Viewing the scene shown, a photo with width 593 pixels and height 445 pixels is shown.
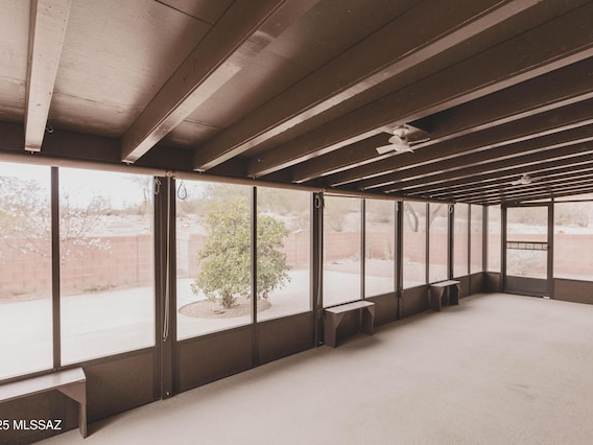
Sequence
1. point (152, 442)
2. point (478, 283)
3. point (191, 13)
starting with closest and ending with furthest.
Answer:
point (191, 13)
point (152, 442)
point (478, 283)

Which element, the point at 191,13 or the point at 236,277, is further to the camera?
the point at 236,277

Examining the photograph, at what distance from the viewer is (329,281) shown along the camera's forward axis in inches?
201

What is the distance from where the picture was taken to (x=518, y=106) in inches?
86.9

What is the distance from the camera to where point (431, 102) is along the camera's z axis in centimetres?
203

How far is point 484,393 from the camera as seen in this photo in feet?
11.3

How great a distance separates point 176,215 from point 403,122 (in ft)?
8.01

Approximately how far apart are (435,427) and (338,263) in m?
2.65

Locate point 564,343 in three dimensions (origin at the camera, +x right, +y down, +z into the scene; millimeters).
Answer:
(3833, 1725, 4839)

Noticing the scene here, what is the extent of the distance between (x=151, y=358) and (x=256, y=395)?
3.55 ft

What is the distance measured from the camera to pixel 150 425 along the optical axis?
2.98 m

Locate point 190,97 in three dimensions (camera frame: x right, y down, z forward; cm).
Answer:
(-54, -64, 180)

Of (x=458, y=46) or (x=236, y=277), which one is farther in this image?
(x=236, y=277)

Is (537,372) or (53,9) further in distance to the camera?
(537,372)

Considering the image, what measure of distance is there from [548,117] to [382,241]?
361 centimetres

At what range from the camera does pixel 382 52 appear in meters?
1.57

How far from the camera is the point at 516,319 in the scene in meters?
6.08

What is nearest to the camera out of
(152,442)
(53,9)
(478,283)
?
(53,9)

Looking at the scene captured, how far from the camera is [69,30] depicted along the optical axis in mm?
1526

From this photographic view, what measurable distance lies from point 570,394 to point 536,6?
12.1ft

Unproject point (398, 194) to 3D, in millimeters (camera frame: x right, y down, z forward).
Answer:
(1768, -478, 5941)

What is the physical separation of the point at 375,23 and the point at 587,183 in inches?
248

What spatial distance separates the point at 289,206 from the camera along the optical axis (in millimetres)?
4625
